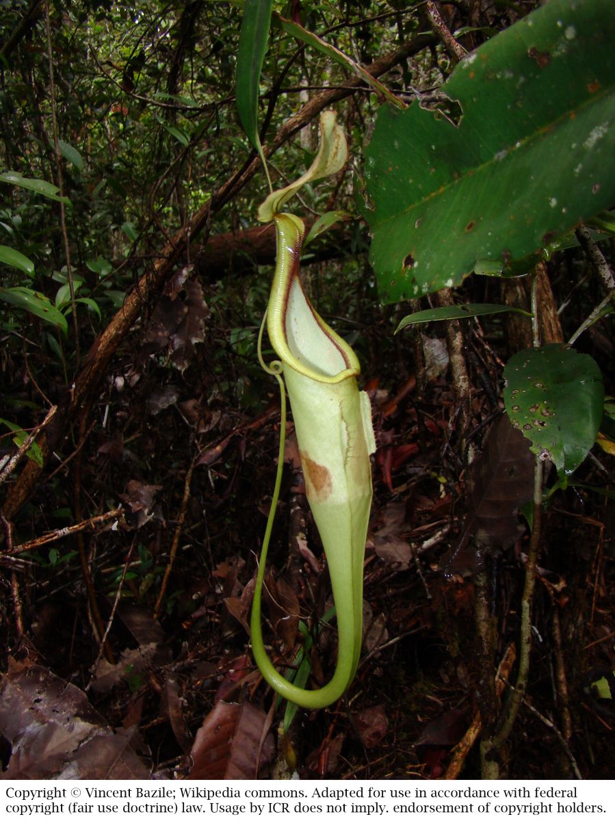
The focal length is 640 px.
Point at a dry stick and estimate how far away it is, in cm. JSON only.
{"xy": [528, 583], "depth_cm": 30.2}
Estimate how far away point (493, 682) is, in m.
0.326
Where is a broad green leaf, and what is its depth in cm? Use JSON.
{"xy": [455, 313], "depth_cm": 27.3}
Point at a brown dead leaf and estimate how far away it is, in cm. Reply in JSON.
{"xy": [230, 743], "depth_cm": 31.3}
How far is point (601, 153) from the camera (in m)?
0.181
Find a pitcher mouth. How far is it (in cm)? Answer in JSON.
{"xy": [302, 317], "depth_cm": 30.7}
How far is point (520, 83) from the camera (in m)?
0.197
